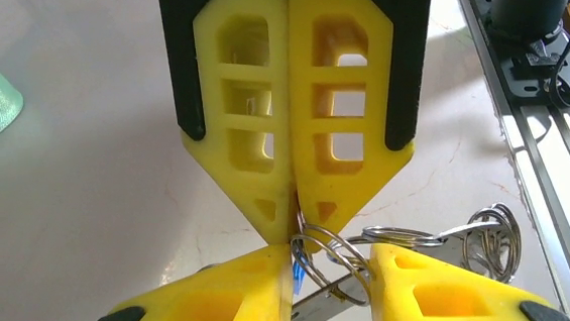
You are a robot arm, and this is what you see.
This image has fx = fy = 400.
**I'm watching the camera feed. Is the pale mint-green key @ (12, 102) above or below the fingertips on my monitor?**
above

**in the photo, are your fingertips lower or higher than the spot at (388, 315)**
higher

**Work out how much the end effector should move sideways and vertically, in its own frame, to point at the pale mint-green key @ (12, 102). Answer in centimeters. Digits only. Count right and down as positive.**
[-30.3, 7.8]

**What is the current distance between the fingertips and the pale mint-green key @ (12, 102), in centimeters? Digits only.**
41.6

